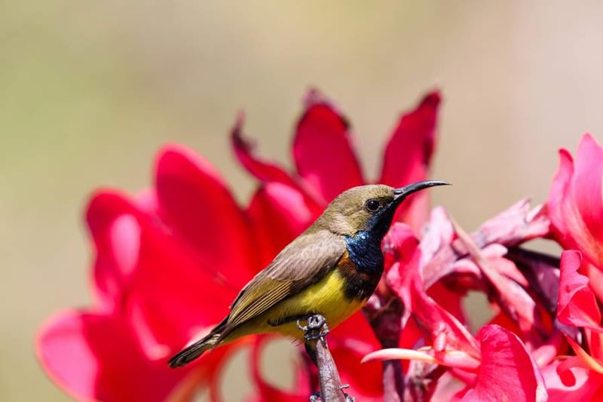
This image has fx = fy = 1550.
Operator: the bird perched on branch, width
Robot: From the image, the width of the bird perched on branch is estimated at 3.0 centimetres.
Operator: What's the camera depth reading for the bird perched on branch?
Robot: Judging by eye, the bird perched on branch is 51.2 centimetres from the camera.
Operator: Longest side of the bird perched on branch — how long?
Robot: The object referred to as the bird perched on branch is roughly 10.6 centimetres long.
